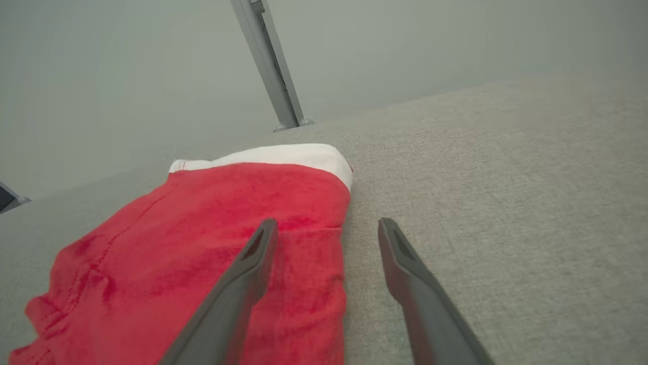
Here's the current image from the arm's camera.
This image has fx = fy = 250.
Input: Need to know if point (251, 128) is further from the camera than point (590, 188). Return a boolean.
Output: true
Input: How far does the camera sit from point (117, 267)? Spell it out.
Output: one hundred twenty-nine millimetres
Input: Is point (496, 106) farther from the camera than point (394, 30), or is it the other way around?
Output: point (394, 30)
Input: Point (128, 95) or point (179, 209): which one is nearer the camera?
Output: point (179, 209)
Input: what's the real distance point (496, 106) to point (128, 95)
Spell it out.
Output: seven hundred thirty-four millimetres
